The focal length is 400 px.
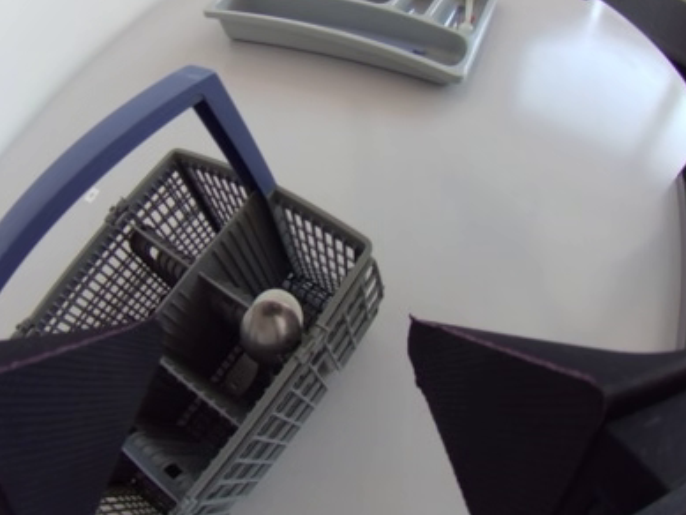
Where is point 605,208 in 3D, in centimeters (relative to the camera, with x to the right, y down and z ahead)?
(26.2, -4.1, 33.2)

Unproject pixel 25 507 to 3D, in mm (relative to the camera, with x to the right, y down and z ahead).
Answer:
(-46, 41, 38)

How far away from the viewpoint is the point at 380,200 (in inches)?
13.84

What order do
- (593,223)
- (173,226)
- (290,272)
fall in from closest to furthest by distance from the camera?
(173,226), (290,272), (593,223)

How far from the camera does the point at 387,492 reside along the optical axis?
0.797 ft

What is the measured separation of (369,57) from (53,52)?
51.5 cm

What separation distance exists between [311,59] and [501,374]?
0.475 metres

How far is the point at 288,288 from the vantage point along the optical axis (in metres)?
0.297

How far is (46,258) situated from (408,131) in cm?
40.9

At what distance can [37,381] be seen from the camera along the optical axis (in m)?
0.047

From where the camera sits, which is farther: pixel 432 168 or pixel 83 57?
pixel 83 57

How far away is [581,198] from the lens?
1.110 feet

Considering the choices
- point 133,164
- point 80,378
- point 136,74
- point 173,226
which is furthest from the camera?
point 136,74

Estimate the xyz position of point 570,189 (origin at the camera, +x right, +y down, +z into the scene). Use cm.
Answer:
(22.6, -6.1, 34.4)

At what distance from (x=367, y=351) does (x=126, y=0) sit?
0.722 metres

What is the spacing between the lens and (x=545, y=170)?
1.168 ft

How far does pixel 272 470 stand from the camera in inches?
10.00

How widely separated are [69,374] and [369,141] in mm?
363

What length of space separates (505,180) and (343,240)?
220 millimetres

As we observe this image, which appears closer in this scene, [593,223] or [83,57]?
[593,223]

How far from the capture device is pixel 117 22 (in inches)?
21.70

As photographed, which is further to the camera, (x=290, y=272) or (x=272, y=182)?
(x=290, y=272)

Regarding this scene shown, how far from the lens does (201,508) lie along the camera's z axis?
159mm
